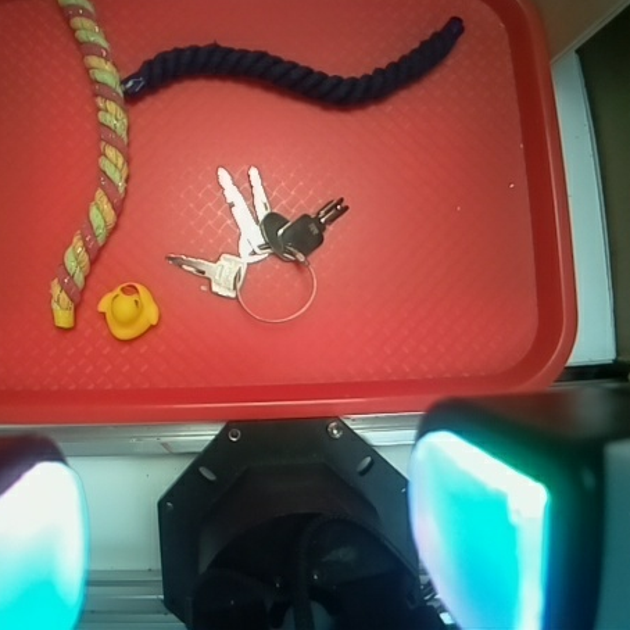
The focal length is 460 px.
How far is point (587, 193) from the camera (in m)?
0.305
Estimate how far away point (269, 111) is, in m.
0.298
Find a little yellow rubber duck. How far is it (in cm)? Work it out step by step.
Location: (128, 312)
Endpoints: (117, 288), (142, 334)
Size in pixels = √((142 - 117)² + (334 - 288)²) = 52 px
Real size ≈ 3.3 cm
Depth = focal length · real size / size in pixels = 460 · 3.3 / 52 = 29.2 cm
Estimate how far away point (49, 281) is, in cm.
28.9
